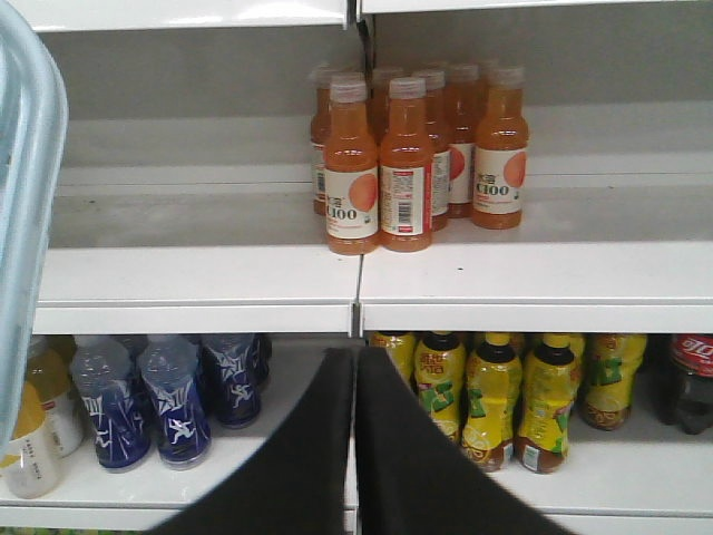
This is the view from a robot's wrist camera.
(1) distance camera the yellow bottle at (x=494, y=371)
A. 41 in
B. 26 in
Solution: B
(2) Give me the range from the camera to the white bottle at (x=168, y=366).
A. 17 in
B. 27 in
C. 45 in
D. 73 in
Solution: B
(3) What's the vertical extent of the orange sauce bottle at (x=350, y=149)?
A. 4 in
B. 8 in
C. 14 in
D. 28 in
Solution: B
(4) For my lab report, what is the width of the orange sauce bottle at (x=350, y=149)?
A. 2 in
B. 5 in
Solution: A
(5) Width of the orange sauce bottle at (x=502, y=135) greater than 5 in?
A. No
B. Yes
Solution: A
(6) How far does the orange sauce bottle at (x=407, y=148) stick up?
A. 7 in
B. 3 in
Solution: A
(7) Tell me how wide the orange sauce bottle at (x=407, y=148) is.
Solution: 2 in
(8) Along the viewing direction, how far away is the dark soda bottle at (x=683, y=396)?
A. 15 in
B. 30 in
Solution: B
